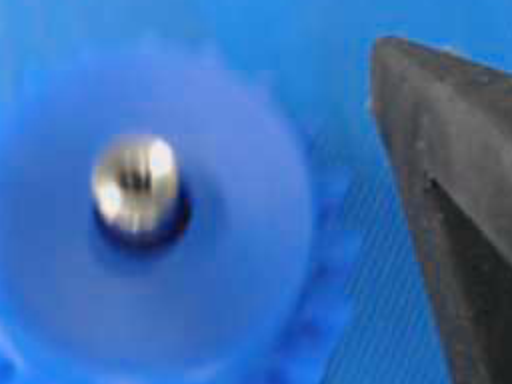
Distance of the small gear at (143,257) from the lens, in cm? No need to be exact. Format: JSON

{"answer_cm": 18}

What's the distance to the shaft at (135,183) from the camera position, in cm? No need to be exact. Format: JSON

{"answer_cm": 18}

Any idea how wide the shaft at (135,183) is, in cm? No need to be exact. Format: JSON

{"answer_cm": 1}

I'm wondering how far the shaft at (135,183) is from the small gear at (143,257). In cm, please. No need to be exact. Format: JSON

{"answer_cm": 1}

